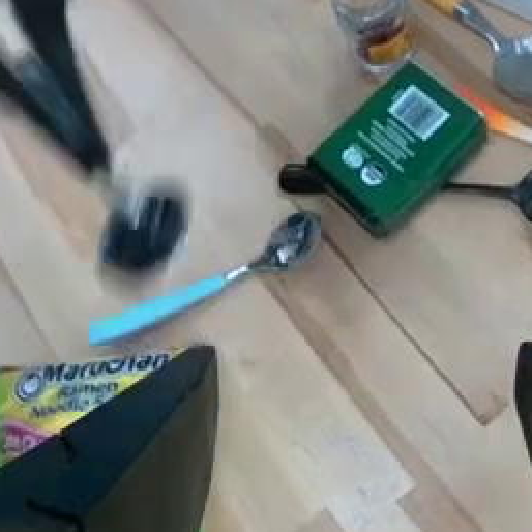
The green box at <410, 137> width?
Options: 0.149 m | 0.081 m
=> 0.081 m
Checking: how far is the green box at <410, 137> from my camera right now?
Options: 0.095 m | 0.228 m | 0.147 m | 0.354 m
=> 0.354 m
Where along the depth axis is the green packet at <38, 396>, counting from the camera?
Options: 0.097 m | 0.731 m | 0.372 m | 0.190 m
=> 0.372 m
